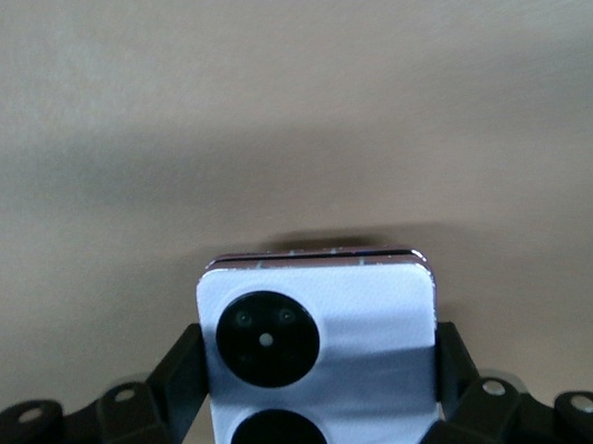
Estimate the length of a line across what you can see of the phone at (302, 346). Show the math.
Actual size ≈ 7.1 cm
Endpoints: (206, 349), (433, 344)
Size in the image = √((433 − 206)² + (349 − 344)²) = 227 px
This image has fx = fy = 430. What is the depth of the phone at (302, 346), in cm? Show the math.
Depth = focal length × actual size ÷ size in the image = 430 × 7.1 ÷ 227 = 13.4 cm
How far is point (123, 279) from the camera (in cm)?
17.2
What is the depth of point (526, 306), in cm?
17.3
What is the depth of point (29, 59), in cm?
15.3
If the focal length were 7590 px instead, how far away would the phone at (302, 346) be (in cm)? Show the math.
Depth = focal length × actual size ÷ size in the image = 7590 × 7.1 ÷ 227 = 237.4 cm
